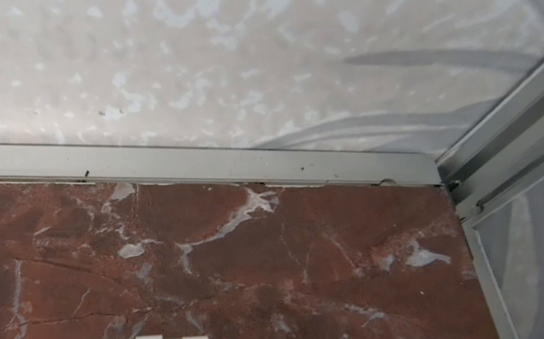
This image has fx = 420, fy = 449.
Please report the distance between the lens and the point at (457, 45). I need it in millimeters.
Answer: Estimated at 245mm.
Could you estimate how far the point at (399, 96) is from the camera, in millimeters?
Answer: Roughly 265mm.
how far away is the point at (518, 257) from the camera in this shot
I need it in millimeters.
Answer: Depth: 296mm.
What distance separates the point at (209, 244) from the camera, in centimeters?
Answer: Its depth is about 20.4cm.
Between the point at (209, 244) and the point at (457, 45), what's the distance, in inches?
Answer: About 5.9in.
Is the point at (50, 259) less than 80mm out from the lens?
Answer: no
